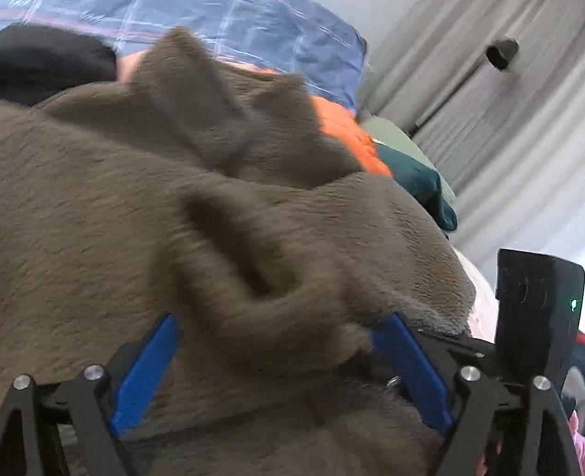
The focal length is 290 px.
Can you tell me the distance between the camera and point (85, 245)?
0.473 feet

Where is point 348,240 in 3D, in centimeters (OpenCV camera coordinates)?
(4.7, 0.2, 23.5)

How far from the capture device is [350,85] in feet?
3.759

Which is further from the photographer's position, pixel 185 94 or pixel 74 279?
pixel 185 94

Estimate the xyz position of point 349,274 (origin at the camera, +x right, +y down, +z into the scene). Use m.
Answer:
(0.041, 0.026, 0.201)

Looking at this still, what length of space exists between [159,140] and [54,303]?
0.175 m

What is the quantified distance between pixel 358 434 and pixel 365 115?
5.222 feet

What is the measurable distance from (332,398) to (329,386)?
0.010m

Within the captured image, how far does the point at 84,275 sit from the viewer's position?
0.135 m

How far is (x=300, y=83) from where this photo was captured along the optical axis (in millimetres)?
322

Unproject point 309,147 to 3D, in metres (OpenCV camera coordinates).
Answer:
(0.022, -0.113, 0.344)

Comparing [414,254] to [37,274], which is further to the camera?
[414,254]

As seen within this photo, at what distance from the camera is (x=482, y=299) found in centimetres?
56.1

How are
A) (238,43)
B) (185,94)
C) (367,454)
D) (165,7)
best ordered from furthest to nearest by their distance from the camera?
1. (238,43)
2. (165,7)
3. (185,94)
4. (367,454)

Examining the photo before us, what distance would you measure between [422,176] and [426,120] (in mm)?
1004

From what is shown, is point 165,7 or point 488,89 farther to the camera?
point 488,89

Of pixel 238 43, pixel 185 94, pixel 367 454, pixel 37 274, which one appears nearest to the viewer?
pixel 37 274

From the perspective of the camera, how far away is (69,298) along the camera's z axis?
0.400 ft

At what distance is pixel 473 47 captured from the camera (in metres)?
0.997

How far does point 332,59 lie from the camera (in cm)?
104.7

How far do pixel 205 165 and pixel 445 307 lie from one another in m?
0.275

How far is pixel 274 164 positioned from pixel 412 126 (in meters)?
1.311

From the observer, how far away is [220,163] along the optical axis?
0.924 feet
